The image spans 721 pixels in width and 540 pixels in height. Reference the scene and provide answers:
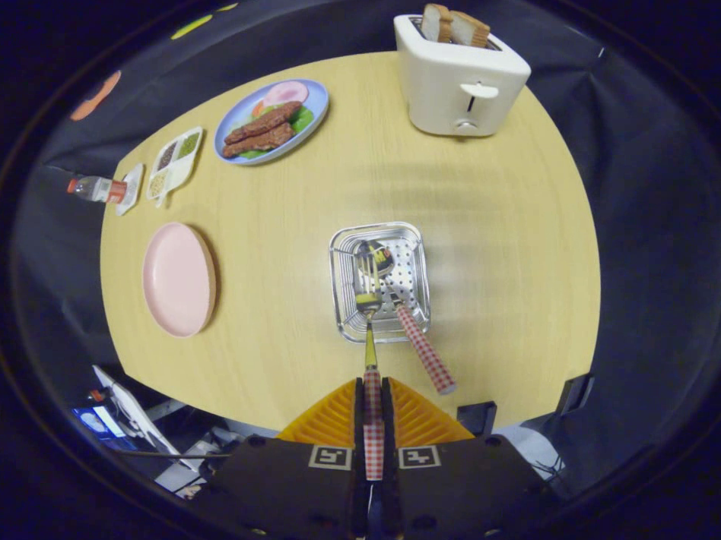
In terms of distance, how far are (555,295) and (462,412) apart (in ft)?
0.76

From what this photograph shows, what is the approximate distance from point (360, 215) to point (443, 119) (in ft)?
0.58

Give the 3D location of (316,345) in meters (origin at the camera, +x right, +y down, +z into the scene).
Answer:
(-0.061, 0.120, 0.320)

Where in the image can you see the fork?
[370, 342]

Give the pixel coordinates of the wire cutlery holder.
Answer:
[414,247]

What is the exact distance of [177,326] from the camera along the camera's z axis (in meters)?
0.34

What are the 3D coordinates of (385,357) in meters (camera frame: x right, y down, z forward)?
(0.032, 0.131, 0.301)

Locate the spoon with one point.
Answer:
(424, 348)

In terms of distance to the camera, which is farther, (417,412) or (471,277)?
(471,277)

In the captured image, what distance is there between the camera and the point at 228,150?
30.8cm

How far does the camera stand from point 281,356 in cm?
33.0

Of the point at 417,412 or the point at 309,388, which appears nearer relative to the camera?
the point at 417,412

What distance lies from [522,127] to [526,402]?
50.7 centimetres

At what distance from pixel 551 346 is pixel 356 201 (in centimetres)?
36.7

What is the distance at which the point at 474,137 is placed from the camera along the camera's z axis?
27.3cm

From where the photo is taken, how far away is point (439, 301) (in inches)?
11.39

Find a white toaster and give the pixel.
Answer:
(461,80)

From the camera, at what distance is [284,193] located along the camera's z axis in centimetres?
32.2

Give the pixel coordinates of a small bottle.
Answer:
(96, 188)

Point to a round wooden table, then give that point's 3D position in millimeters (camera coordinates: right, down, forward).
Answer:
(490,225), at (166, -66, 278)

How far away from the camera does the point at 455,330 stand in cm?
28.6

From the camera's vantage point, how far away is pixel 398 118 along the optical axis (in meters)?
0.29

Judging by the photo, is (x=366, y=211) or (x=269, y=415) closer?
(x=366, y=211)
